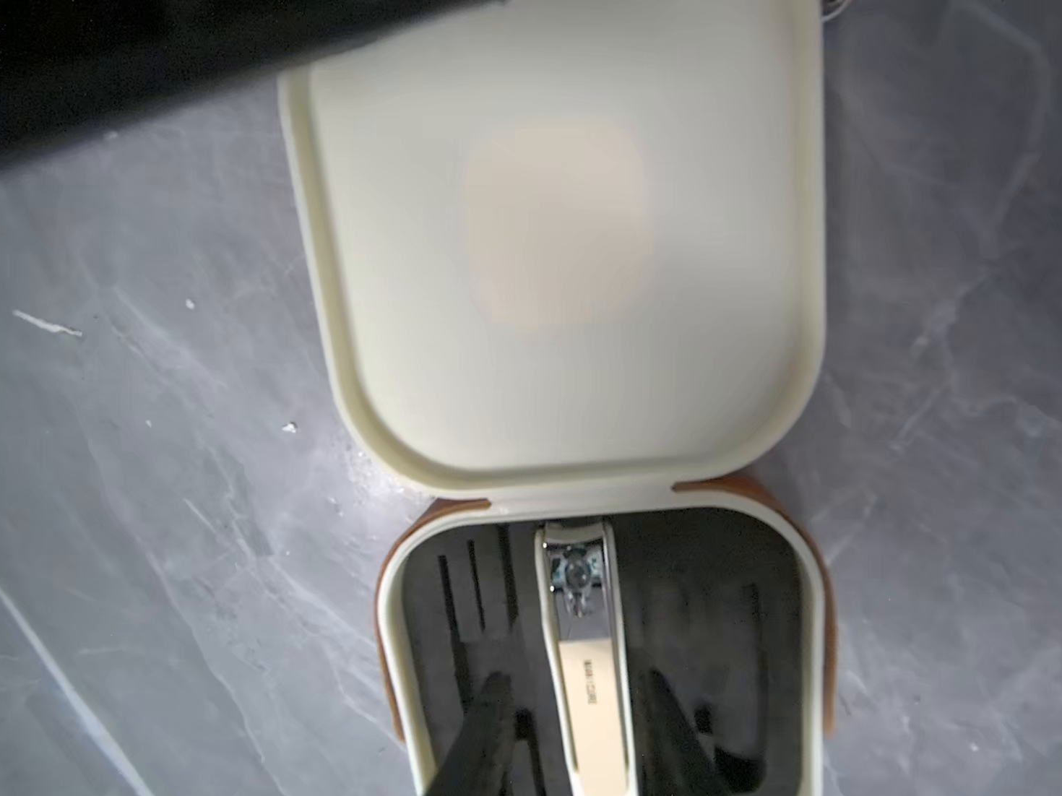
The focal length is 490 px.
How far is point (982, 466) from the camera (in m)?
0.12
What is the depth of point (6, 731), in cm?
16.2
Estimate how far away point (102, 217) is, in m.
0.12
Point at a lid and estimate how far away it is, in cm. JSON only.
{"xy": [560, 164], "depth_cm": 10.9}
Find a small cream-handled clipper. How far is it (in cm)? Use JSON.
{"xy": [579, 582], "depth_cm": 11.8}
